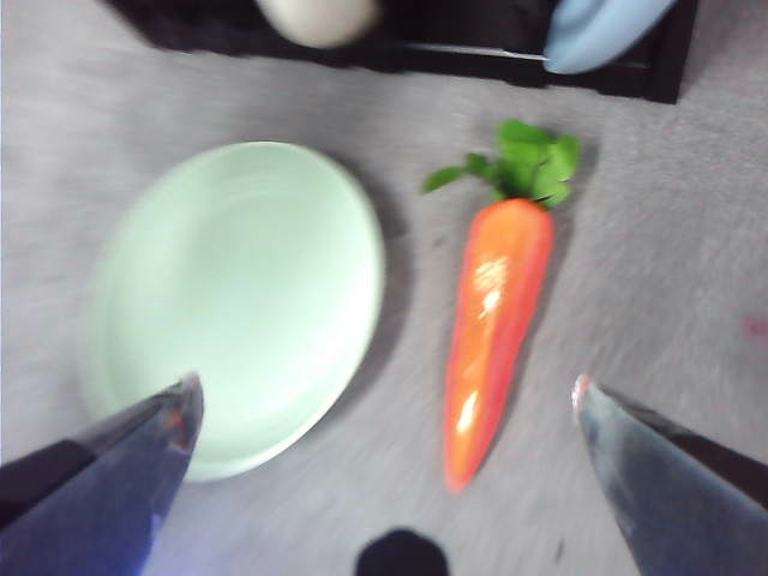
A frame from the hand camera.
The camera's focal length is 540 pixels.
Is the plate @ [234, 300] leftwards compared to the claw?
Yep.
How far ahead of the fingertips, along the approach axis, is the carrot?
Roughly 11.8 centimetres.
Could you tell me how far to the left or right the carrot is from the fingers?
4.8 centimetres to the right.
how far forward along the tool axis is the plate relative to the finger tips
Roughly 20.2 centimetres.
